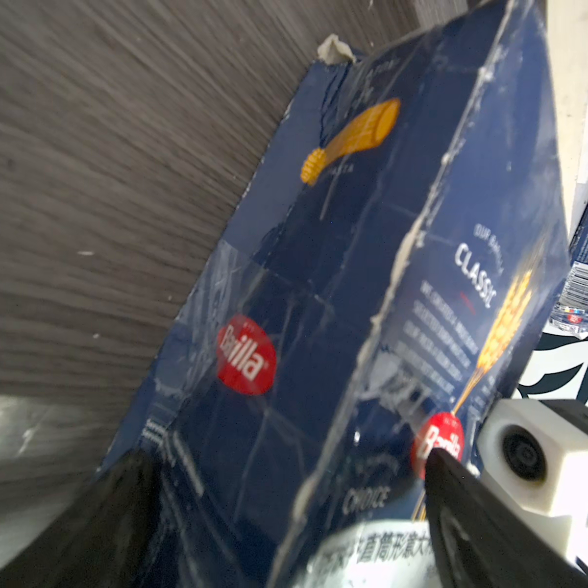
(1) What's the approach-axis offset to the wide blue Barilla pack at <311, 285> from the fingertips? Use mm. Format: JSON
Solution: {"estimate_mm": 8}
